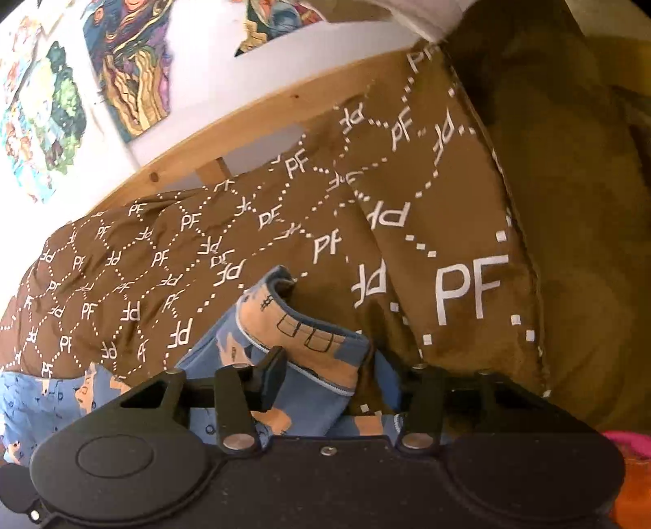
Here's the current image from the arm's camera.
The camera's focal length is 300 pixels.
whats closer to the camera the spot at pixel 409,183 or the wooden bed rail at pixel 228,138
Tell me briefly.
The spot at pixel 409,183 sits closer.
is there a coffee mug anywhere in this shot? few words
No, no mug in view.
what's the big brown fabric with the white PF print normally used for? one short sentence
It looks like bedding, used to cover a bed or keep someone warm.
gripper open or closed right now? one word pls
Open
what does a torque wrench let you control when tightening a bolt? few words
How much torque is applied.
